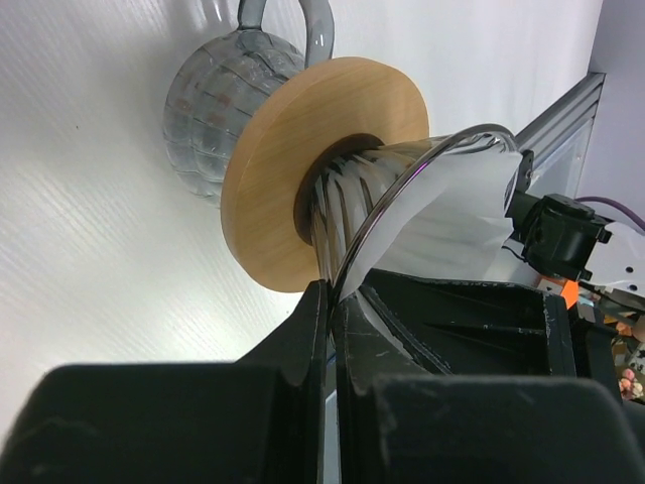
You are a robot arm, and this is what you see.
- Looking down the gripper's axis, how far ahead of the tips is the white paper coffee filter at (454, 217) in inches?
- Approximately 1.5 in.
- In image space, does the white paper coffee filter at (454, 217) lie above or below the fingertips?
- In the photo, the white paper coffee filter at (454, 217) is above the fingertips.
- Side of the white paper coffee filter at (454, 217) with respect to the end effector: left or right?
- My answer: right.
